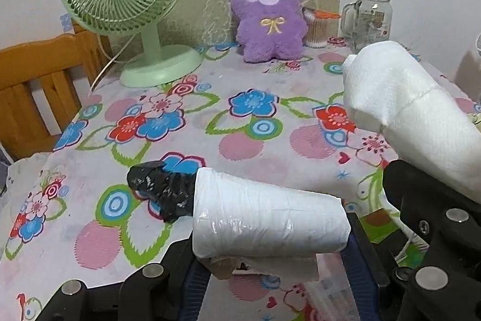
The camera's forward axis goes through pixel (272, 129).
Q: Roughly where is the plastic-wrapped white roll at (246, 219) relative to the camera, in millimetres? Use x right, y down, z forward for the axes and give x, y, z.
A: [-10, 25, 89]
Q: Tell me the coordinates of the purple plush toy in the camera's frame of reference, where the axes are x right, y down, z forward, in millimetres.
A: [-23, -264, 499]
